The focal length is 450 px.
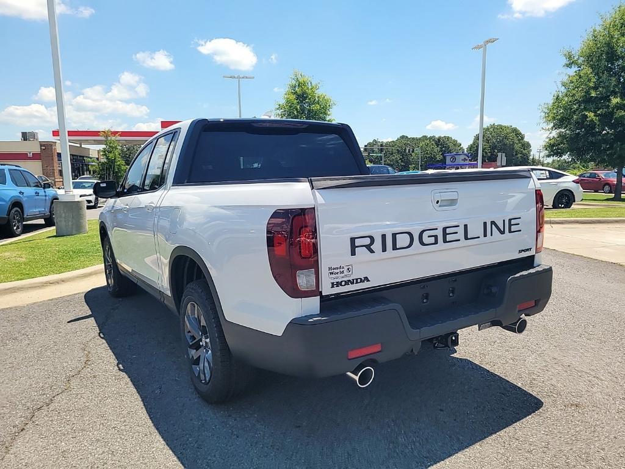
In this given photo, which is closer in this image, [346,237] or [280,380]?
[346,237]

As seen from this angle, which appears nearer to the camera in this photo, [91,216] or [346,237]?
[346,237]

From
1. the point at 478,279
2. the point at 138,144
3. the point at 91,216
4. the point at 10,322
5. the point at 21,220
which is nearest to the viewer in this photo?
the point at 478,279

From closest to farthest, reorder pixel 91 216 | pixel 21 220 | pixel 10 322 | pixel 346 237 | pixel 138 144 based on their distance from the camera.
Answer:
pixel 346 237 < pixel 10 322 < pixel 21 220 < pixel 91 216 < pixel 138 144

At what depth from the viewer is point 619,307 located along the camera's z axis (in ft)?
16.8

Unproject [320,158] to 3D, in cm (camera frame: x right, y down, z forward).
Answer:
(7, -71, 423)

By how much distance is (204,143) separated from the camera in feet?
12.3

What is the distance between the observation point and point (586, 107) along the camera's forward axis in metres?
21.9

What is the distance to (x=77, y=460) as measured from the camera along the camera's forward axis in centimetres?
250

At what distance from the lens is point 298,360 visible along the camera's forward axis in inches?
91.2

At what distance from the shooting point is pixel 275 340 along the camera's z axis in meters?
2.38

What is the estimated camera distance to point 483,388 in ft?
10.6

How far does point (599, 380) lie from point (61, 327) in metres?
4.95

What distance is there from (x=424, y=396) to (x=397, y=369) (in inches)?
17.8

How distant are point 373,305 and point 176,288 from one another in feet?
5.75

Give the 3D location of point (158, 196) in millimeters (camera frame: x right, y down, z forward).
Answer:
(-1262, -314, 3719)

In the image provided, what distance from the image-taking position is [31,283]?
630cm

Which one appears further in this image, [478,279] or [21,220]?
[21,220]

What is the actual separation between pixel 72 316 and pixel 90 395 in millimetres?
2200

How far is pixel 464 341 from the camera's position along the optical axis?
13.7 ft

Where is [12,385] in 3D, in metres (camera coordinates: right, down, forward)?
(-2.29, 1.15, 3.45)

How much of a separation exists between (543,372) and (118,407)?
10.2 ft

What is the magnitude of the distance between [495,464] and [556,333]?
2.39 meters
